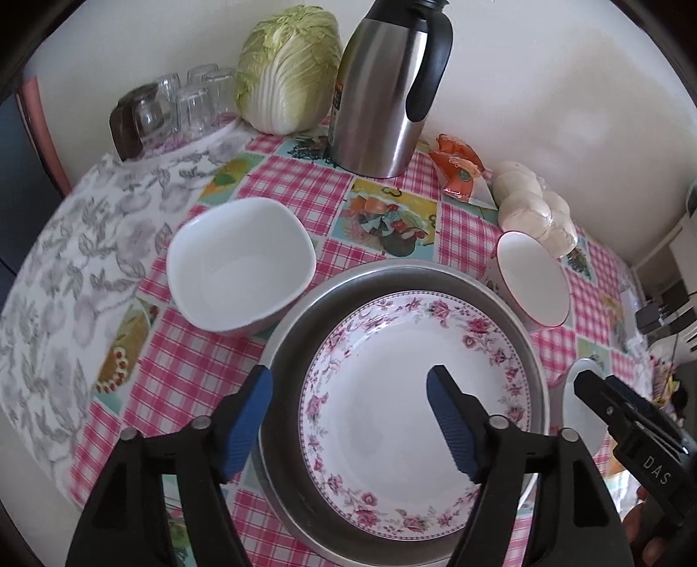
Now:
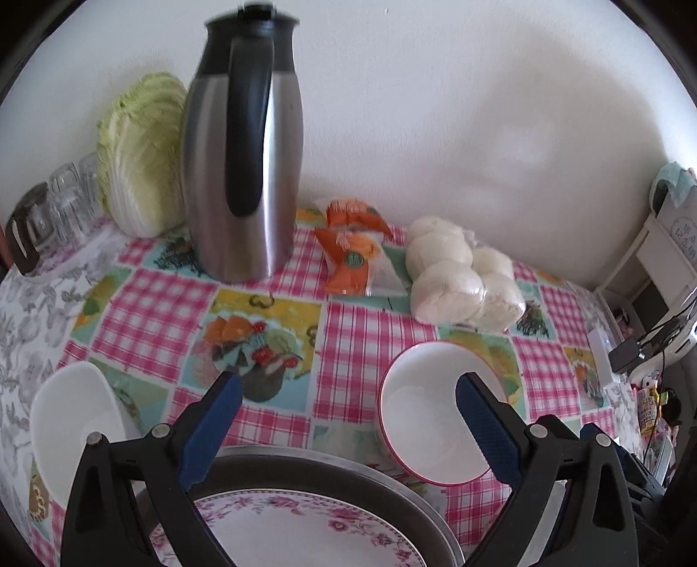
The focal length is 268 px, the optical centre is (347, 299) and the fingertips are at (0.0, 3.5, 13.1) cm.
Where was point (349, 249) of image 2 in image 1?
[460, 167]
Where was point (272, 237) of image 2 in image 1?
[400, 150]
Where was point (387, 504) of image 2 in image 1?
[506, 325]
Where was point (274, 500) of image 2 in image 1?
[434, 307]
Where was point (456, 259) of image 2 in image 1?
[533, 191]
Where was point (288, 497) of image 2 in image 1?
[446, 303]
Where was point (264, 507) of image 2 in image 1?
[423, 316]
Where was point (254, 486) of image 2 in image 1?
[427, 289]
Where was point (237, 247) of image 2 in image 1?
[373, 152]
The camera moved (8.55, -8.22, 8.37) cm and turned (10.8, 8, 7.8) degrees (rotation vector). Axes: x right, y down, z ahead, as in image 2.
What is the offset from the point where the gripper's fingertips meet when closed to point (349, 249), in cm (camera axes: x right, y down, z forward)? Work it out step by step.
In image 1: (460, 167)
Lens distortion: too large to triangulate
Depth ≈ 27.9 cm
Right of the camera = (x − centre x) × depth ÷ focal length = (349 − 347) × 27.9 ÷ 268 = 0.2 cm
Down from the camera = (y − centre y) × depth ÷ focal length = (249 − 299) × 27.9 ÷ 268 = -5.2 cm
Offset = (right, down, depth) − fingertips = (0.2, -5.2, 27.9) − (0.0, 3.5, 13.1) = (0.2, -8.7, 14.8) cm
If I closed now, would that point be between the fingertips? no
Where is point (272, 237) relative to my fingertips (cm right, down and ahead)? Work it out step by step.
In image 1: (400, 150)
Lens distortion: too large to triangulate
Depth ≈ 26.5 cm
Right of the camera ≈ -7.7 cm
Down from the camera ≈ -6.4 cm
Offset = (right, down, depth) − fingertips = (-7.7, -6.4, 26.5) − (0.0, 3.5, 13.1) = (-7.7, -9.9, 13.4) cm
If I closed now, would that point be between the fingertips? no
